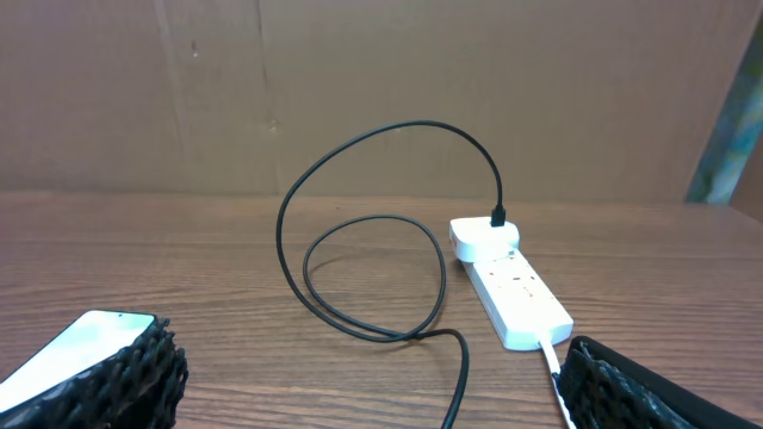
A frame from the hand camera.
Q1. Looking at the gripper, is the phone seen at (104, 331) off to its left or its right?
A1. left

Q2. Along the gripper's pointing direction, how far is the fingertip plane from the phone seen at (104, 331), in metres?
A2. 0.194

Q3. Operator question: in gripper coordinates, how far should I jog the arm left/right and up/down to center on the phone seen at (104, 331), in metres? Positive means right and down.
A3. (-0.247, 0.168)

